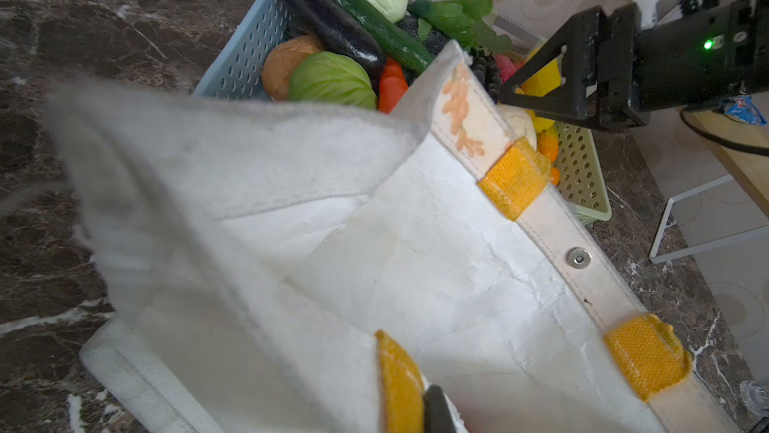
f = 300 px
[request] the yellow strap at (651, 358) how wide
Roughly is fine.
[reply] 4 centimeters
